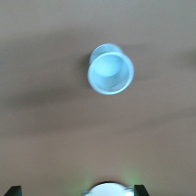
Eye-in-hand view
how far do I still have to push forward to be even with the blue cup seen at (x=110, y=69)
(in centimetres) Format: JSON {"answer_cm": 32.9}
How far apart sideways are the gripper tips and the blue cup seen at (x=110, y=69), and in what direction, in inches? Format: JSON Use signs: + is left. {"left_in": -2.5}
